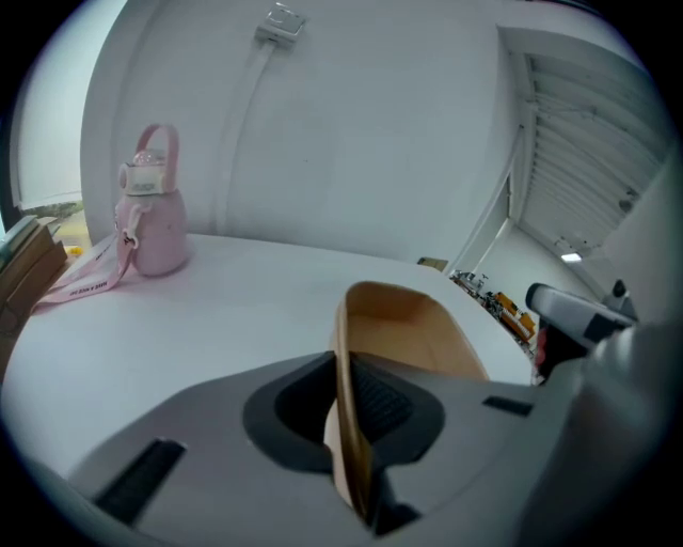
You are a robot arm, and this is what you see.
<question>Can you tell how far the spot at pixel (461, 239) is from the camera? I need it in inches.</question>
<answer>about 50.8 inches</answer>
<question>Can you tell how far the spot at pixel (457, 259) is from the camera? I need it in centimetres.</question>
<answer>about 153.9 centimetres</answer>
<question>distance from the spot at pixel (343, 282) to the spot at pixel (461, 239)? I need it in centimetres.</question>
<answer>about 151.8 centimetres</answer>
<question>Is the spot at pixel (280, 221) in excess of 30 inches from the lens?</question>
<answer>no</answer>
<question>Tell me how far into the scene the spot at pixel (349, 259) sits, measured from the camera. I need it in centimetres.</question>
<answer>about 45.2 centimetres</answer>
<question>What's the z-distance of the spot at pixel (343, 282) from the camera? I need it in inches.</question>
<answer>about 13.4 inches</answer>
